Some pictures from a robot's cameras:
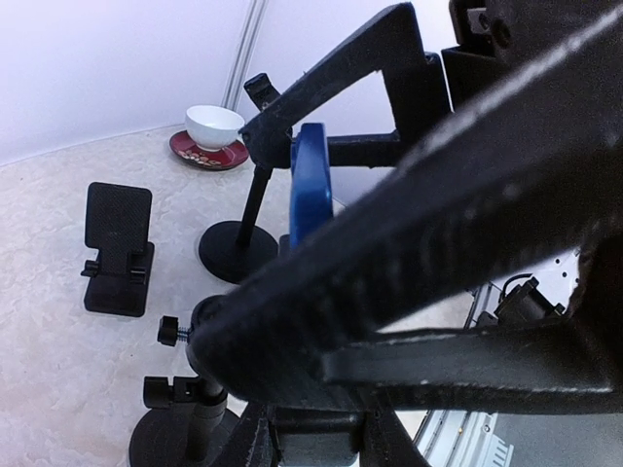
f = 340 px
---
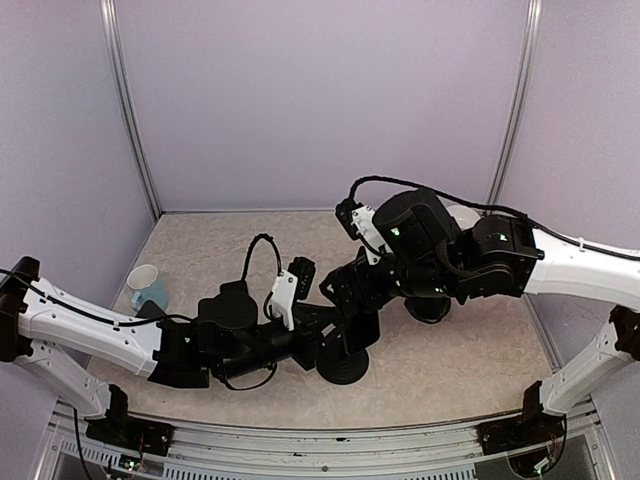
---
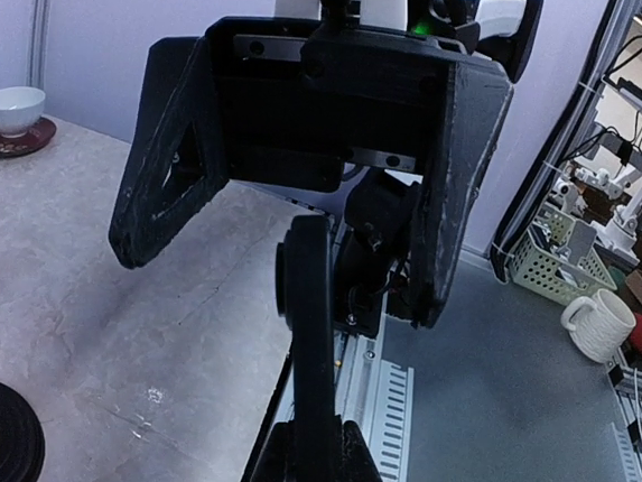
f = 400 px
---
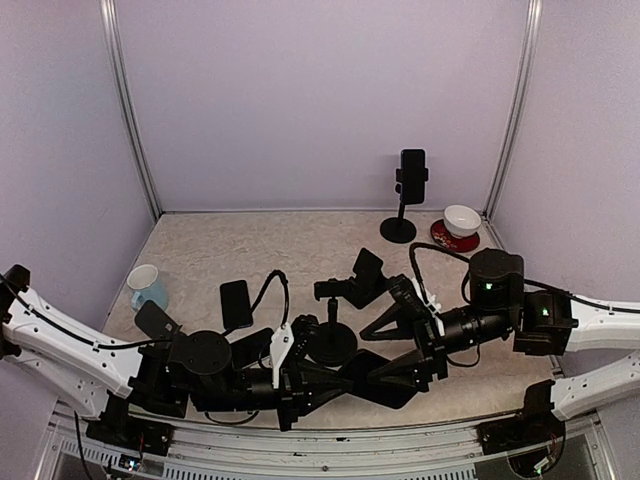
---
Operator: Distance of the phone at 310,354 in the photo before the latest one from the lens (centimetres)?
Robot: 7.1 cm
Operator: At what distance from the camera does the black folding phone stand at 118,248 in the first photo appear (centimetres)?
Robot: 31.0 cm
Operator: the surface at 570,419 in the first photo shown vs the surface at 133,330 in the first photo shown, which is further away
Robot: the surface at 570,419 in the first photo shown
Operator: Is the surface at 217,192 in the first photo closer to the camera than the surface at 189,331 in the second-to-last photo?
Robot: no
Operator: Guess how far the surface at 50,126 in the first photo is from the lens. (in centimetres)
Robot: 48.1 cm
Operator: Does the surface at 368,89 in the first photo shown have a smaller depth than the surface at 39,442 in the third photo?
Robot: no
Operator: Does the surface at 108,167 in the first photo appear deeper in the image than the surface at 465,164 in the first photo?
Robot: yes
